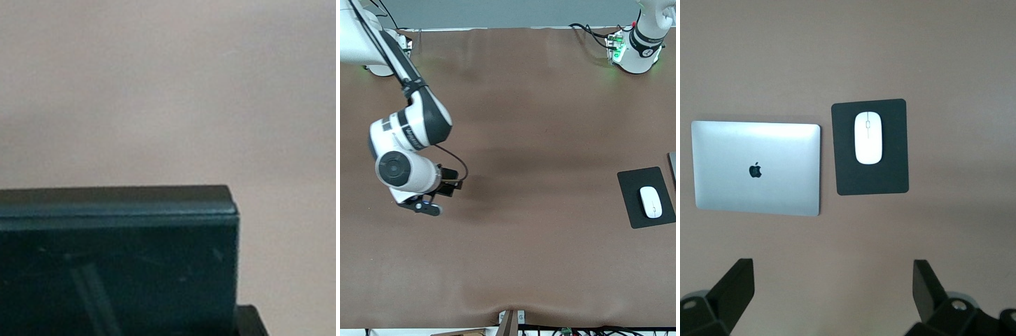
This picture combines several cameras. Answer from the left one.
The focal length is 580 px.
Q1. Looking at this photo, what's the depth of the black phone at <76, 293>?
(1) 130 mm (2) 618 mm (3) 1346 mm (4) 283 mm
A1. 1

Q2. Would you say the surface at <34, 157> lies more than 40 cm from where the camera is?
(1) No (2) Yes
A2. 1

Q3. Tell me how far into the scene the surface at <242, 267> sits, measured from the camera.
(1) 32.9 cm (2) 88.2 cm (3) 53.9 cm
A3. 1

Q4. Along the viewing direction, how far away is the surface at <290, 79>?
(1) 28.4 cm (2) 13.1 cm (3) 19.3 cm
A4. 1

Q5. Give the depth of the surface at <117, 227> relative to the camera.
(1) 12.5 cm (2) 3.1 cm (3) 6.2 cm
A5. 1

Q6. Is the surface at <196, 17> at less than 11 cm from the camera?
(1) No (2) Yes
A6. 1

